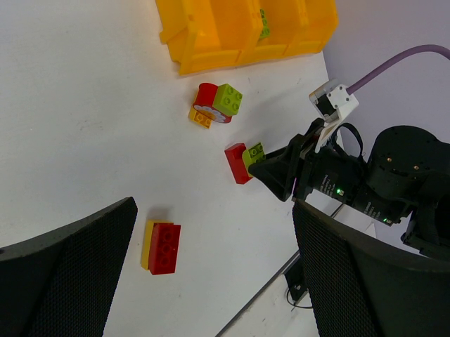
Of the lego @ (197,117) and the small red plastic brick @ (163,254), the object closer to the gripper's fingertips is the small red plastic brick.
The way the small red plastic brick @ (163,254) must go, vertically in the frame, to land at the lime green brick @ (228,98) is up.
